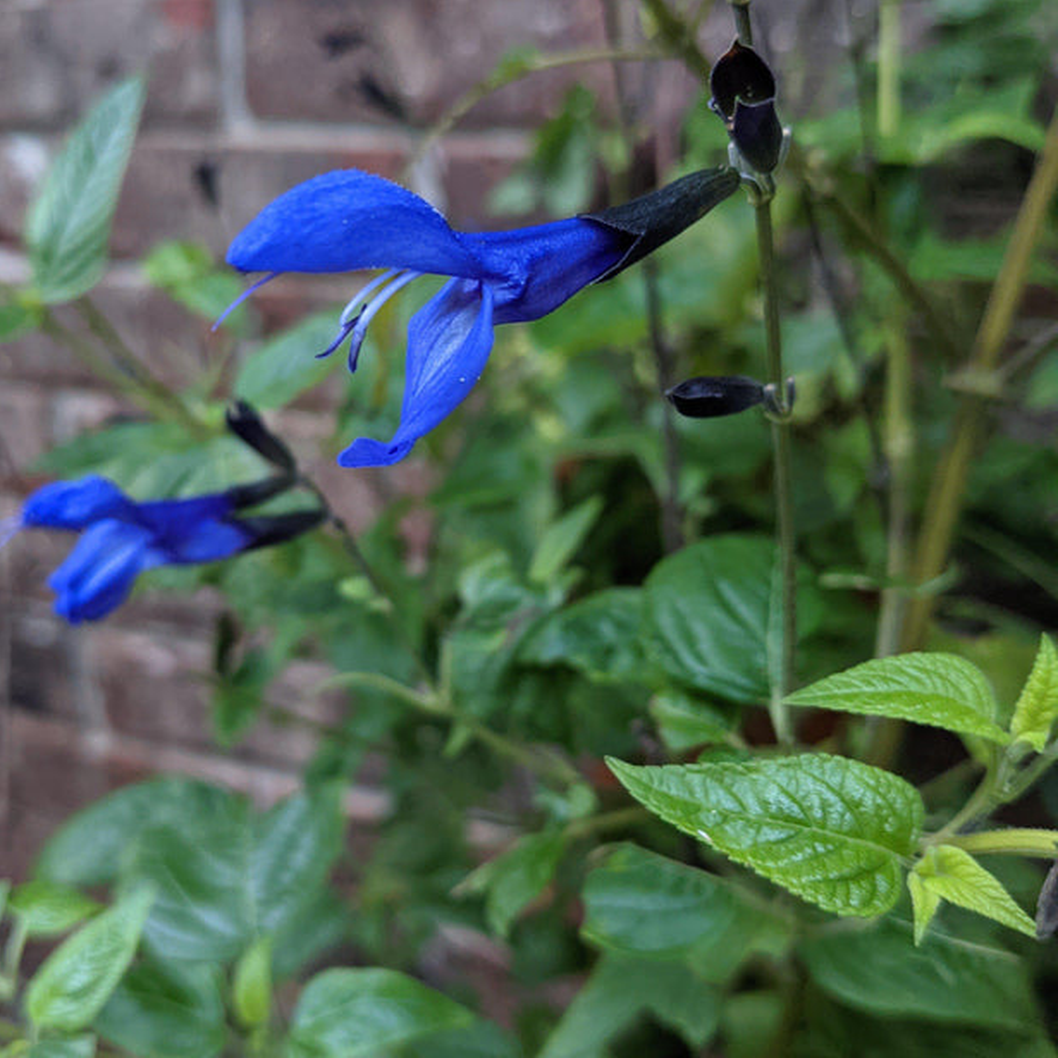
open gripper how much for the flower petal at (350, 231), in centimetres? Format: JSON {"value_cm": 0.9}
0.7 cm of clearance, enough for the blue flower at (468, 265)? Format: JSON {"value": false}
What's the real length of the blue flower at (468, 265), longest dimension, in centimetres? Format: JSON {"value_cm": 4.4}
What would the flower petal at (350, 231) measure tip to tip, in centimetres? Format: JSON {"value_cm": 1.9}
